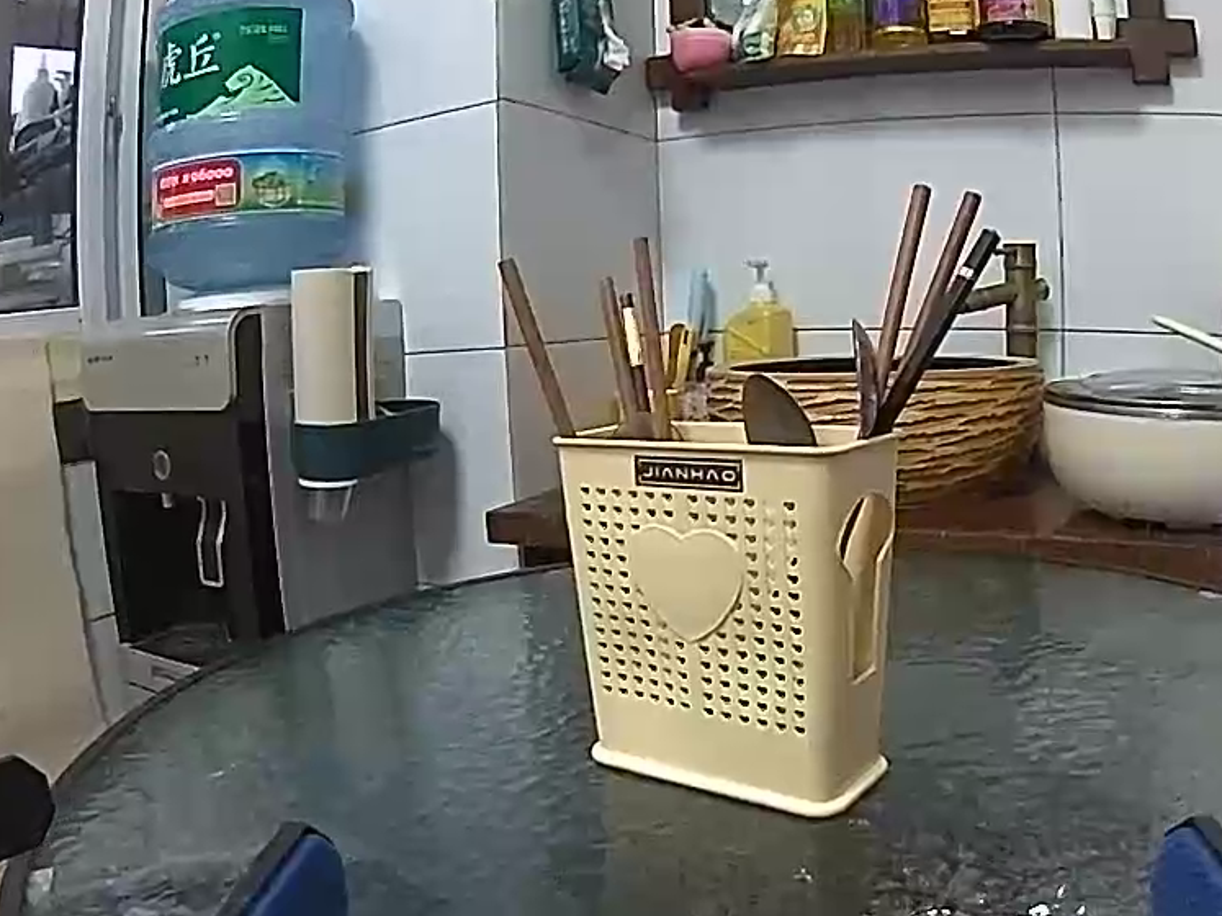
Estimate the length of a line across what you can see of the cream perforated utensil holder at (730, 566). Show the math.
Real size ≈ 13.9 cm
Opposite edges: (582, 614), (886, 622)
Size in pixels = √((886 - 582)² + (622 - 614)²) = 304 px
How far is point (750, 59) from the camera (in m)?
1.29
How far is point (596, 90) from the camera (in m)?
1.29
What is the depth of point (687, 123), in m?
1.44
